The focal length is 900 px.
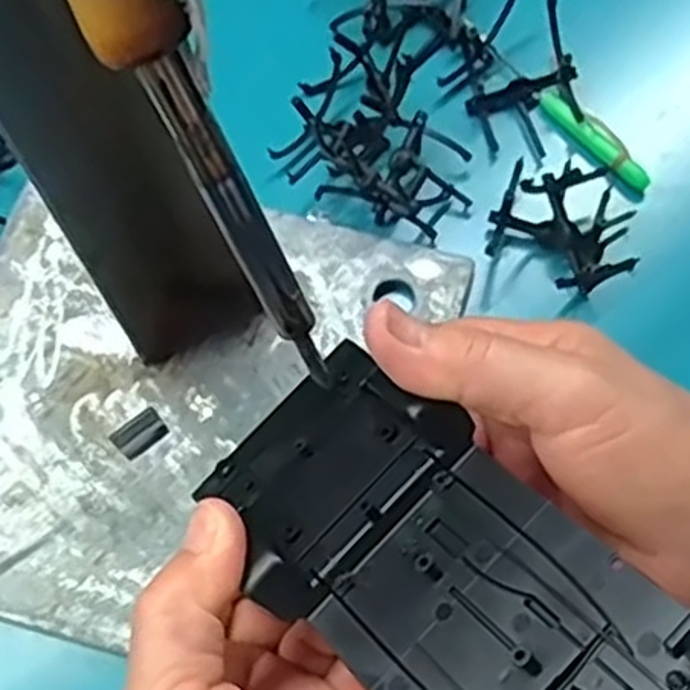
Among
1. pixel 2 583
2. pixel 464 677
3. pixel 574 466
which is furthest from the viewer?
pixel 2 583

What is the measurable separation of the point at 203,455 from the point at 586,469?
0.582 ft

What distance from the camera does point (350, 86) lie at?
0.444 metres

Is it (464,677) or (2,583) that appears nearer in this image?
(464,677)

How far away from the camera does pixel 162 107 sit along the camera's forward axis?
0.228m

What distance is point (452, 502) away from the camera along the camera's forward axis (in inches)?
9.62

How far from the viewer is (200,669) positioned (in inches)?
8.86

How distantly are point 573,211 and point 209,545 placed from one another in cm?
25.7

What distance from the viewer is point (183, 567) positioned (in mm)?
240

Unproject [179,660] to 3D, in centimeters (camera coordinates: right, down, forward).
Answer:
(-4.2, 8.0, 22.4)

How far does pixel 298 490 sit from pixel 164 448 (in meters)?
0.114

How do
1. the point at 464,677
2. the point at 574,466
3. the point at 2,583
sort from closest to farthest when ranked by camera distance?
the point at 464,677 → the point at 574,466 → the point at 2,583

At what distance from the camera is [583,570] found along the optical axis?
210 millimetres

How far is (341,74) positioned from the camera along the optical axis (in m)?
0.438

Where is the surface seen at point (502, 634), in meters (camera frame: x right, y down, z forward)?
(0.039, 0.071, 0.211)

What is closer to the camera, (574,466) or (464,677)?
(464,677)

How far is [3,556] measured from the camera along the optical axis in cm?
35.1

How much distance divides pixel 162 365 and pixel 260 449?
0.352ft

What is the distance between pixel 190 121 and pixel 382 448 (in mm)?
98

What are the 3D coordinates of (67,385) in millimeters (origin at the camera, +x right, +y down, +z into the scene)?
(-111, 19, 382)

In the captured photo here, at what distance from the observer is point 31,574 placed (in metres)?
0.347

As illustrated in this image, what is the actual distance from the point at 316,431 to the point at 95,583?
0.125 metres
